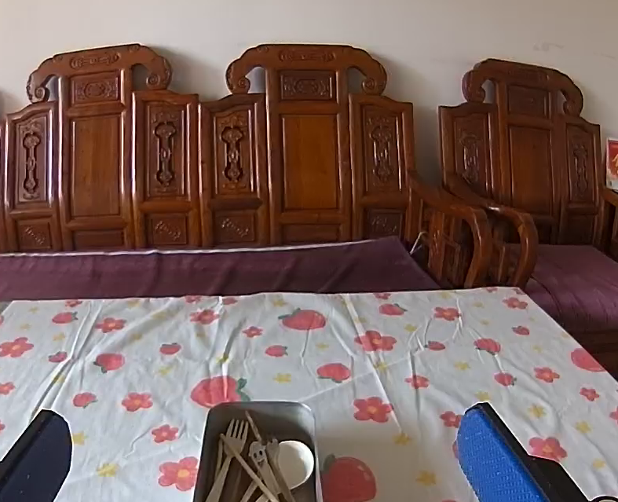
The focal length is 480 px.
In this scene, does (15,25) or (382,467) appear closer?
(382,467)

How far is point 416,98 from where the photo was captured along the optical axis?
1.590m

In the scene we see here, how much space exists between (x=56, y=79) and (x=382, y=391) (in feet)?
4.751

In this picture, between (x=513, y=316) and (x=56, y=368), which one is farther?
(x=513, y=316)

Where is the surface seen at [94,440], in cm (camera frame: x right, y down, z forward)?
(-26.4, 23.5, 52.6)

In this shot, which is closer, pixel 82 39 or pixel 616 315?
pixel 616 315

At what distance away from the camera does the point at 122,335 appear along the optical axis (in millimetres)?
771

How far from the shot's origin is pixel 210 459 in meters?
0.501

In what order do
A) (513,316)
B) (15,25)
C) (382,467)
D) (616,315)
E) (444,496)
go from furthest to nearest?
1. (15,25)
2. (616,315)
3. (513,316)
4. (382,467)
5. (444,496)

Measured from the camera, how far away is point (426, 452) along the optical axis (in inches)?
21.11

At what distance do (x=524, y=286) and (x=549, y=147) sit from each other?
777 millimetres

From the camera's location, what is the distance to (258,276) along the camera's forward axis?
1.294 metres

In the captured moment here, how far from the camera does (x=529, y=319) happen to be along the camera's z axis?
0.862 m

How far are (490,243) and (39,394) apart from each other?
3.062ft

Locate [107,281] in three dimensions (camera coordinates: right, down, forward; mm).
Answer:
(-547, 80, 1233)

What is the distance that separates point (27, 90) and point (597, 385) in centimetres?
181.0

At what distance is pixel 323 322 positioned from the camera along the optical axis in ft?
2.758

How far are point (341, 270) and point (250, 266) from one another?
0.255m

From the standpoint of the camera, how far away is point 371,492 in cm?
47.8

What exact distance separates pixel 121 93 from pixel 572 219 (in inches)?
65.32

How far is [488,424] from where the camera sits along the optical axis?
10.0 centimetres

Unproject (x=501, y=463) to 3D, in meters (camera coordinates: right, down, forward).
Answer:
(0.042, 0.045, 0.091)

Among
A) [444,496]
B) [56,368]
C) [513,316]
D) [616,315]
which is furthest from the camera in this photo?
[616,315]
